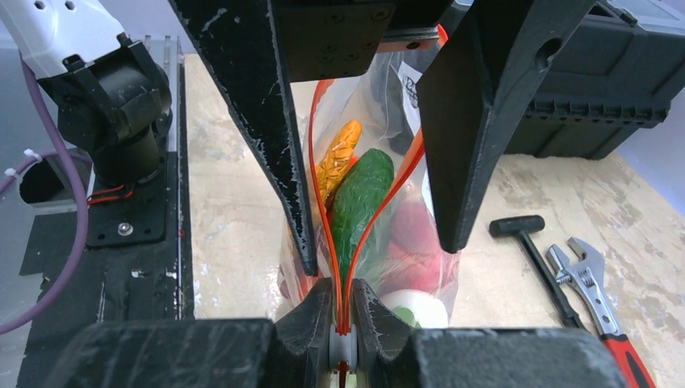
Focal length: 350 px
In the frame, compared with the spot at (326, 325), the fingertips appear higher.
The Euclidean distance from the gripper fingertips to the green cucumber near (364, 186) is 5.4 cm.
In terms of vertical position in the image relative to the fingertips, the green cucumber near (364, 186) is further up.
